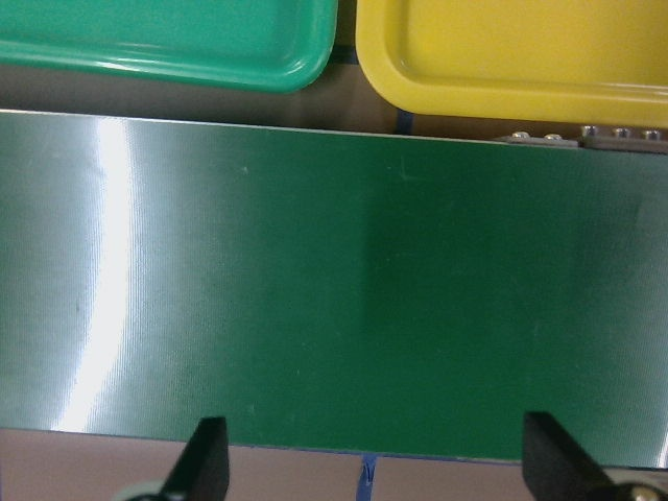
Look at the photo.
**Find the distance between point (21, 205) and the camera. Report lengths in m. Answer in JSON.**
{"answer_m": 0.216}

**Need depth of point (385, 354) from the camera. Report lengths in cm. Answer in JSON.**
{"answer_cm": 22.8}

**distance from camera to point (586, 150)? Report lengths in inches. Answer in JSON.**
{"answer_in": 8.3}

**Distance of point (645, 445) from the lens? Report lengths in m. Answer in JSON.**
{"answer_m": 0.236}

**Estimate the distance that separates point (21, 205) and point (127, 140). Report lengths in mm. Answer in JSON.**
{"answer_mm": 58}

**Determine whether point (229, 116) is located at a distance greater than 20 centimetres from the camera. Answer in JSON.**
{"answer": true}

